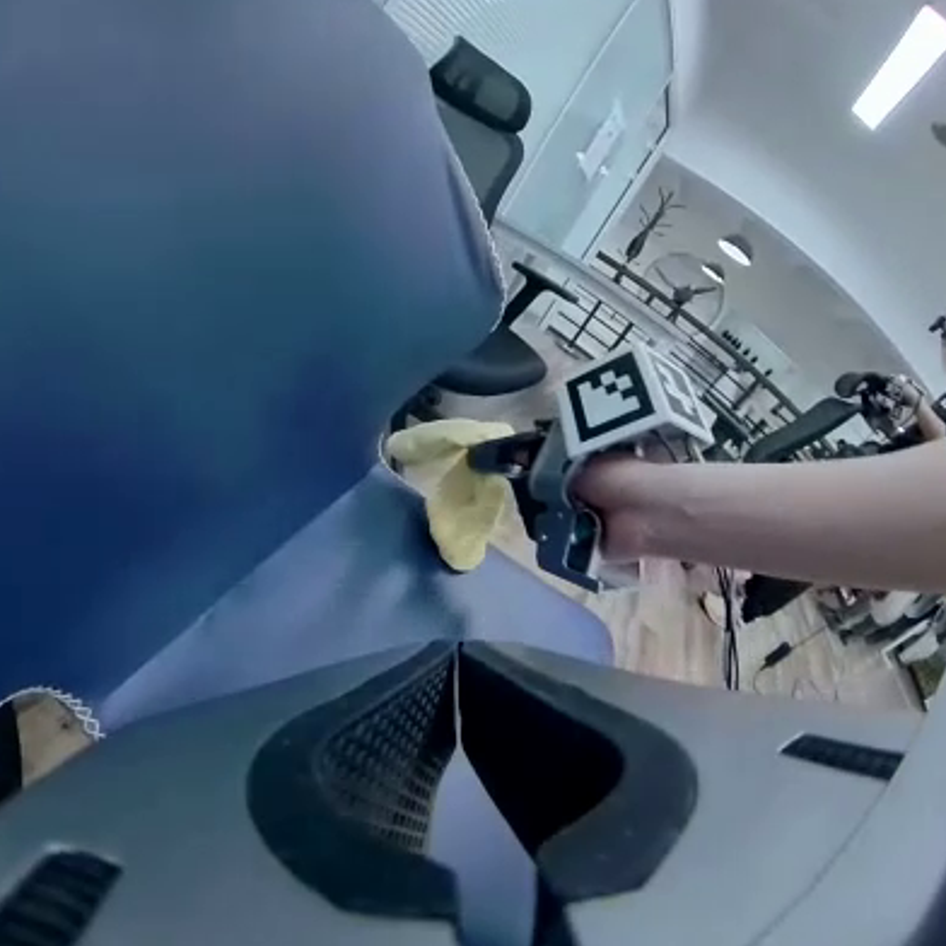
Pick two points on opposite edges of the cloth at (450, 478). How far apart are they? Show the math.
Actual size ≈ 14.8 cm
Endpoints: (450, 421), (450, 565)
Size in pixels = 565 - 421 = 144 px
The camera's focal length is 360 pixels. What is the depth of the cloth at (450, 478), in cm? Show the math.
Depth = focal length * actual size / size in pixels = 360 * 14.8 / 144 = 37.0 cm
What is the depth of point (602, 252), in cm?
301.6
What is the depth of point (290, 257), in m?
0.148
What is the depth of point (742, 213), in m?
2.327
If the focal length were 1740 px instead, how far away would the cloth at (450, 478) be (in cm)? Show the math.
Depth = focal length * actual size / size in pixels = 1740 * 14.8 / 144 = 178.8 cm
